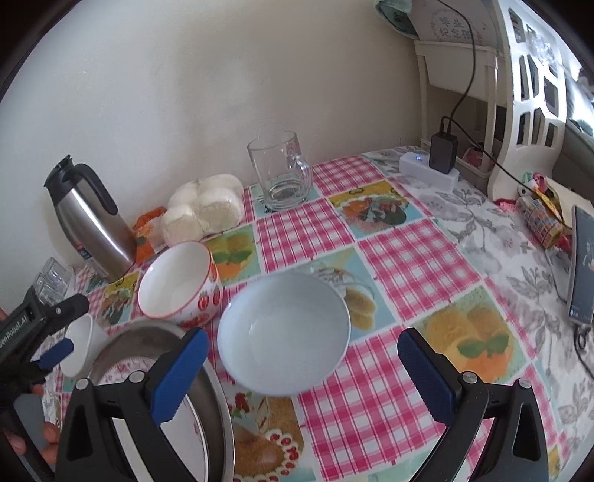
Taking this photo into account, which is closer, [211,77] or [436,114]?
[211,77]

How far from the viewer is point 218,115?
377mm

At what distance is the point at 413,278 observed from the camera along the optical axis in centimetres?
24.3

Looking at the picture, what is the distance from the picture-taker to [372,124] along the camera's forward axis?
459mm

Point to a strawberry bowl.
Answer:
(180,283)

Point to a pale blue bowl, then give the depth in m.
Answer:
(283, 333), 0.209 m

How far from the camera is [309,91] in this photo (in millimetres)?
385

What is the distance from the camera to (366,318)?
0.226m

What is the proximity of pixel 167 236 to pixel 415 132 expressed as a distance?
63.2 cm

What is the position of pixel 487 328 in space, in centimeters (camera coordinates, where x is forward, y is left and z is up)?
(17.8, -20.2, -7.3)

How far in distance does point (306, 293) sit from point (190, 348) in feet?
0.451

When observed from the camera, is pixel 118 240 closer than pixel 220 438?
No

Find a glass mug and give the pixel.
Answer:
(280, 171)

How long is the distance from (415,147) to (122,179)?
2.322 feet

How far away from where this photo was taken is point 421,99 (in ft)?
1.296

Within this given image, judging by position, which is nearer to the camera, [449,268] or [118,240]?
[449,268]

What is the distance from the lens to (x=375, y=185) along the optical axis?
0.372 meters

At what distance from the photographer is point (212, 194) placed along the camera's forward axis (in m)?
0.327

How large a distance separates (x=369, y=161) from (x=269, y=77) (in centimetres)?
27.3

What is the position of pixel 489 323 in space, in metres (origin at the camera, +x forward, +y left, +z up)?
(0.181, -0.207, -0.069)
